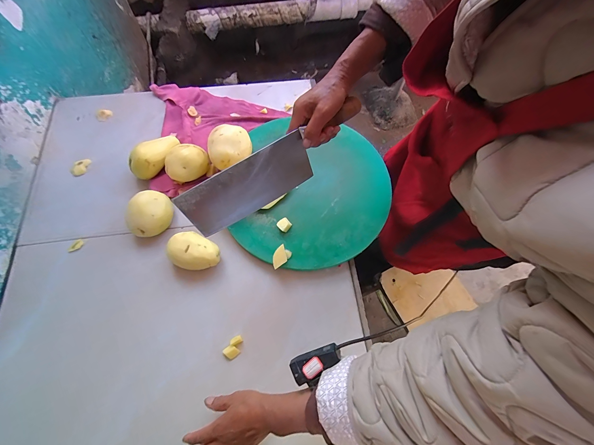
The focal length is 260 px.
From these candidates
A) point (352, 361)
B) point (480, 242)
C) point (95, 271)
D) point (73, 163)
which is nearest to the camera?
point (352, 361)

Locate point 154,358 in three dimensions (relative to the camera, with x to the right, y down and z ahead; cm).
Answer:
(-28.1, 26.8, 52.2)

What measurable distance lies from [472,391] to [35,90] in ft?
3.55

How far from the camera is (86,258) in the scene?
593 mm

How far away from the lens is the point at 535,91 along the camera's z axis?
7.23 inches

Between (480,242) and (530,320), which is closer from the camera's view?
(530,320)

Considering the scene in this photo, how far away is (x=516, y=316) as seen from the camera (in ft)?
0.59

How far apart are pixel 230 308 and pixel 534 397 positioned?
491mm

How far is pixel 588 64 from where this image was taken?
0.498 feet

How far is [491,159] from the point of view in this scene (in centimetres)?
21.3

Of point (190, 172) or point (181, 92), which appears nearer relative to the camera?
point (190, 172)

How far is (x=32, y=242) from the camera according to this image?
600 mm

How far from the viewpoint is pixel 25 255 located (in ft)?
1.94

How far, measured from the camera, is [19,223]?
611 mm

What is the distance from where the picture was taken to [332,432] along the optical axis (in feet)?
1.00

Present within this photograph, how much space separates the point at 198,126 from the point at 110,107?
10.58 inches

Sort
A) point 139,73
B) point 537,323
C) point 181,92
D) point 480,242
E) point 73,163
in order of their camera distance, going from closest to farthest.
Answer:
point 537,323, point 480,242, point 73,163, point 181,92, point 139,73

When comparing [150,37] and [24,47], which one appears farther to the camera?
[150,37]

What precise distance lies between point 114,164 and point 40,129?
215mm

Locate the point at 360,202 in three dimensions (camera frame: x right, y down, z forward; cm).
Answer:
(14.9, -4.7, 62.4)

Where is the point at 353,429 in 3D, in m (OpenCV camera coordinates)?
(0.063, 0.230, 0.293)

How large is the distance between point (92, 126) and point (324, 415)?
87.2cm

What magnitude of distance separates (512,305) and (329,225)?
417mm
